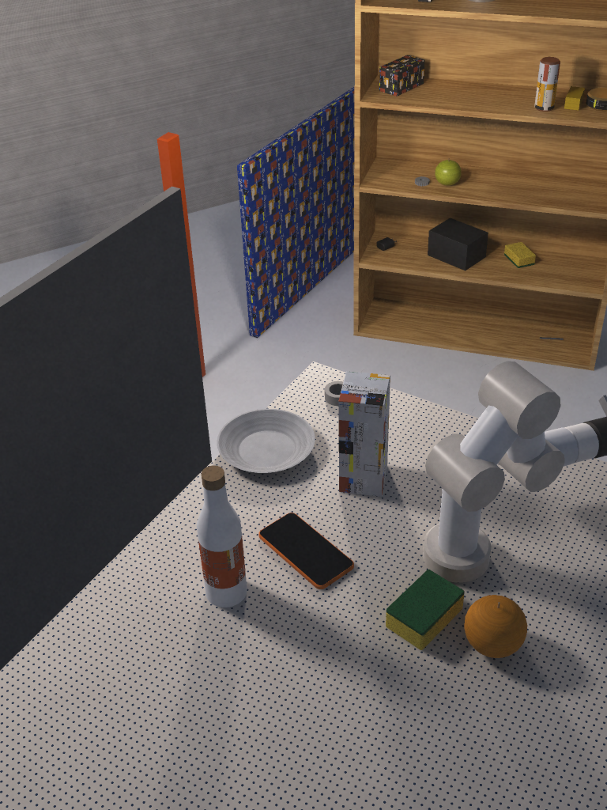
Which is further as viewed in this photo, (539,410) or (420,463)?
(420,463)

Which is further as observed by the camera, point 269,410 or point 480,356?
point 480,356

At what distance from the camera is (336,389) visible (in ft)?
5.815

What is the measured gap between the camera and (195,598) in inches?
55.55

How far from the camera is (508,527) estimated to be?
1503 mm

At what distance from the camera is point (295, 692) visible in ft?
4.209

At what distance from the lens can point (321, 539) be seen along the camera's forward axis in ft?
4.867

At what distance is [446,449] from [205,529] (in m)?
0.344

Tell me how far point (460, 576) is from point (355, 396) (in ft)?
0.991

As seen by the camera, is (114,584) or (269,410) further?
(269,410)

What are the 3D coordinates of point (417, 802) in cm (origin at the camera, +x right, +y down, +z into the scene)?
(13.5, 46.9, 116.0)

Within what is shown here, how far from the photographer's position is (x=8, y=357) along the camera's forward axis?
1558 mm

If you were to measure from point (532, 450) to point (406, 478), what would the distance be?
0.265 m

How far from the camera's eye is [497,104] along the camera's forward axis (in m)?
2.733

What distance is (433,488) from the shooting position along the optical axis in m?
1.574

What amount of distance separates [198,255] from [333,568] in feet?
8.081

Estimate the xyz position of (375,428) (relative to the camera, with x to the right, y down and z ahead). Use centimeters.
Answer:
(10.9, 3.5, 147.6)
